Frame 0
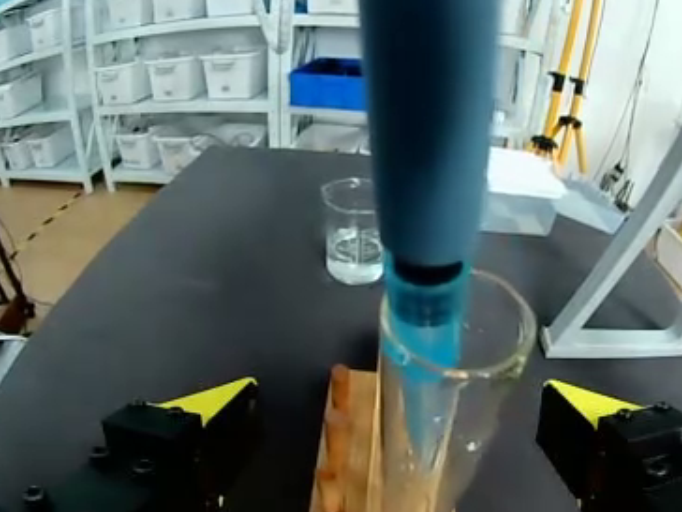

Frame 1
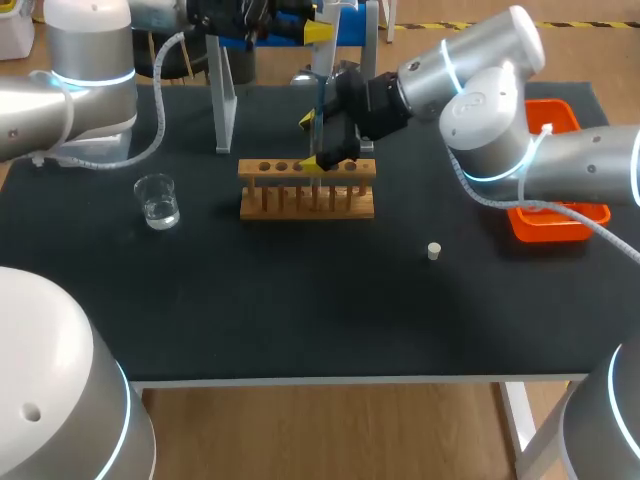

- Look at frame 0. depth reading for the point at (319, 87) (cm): 159.9
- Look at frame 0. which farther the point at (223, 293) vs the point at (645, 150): point at (645, 150)
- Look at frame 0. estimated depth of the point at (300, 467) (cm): 22.7
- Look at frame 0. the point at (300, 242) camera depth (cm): 43.0
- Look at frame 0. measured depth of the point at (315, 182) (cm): 55.4
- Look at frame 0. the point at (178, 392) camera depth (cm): 26.8
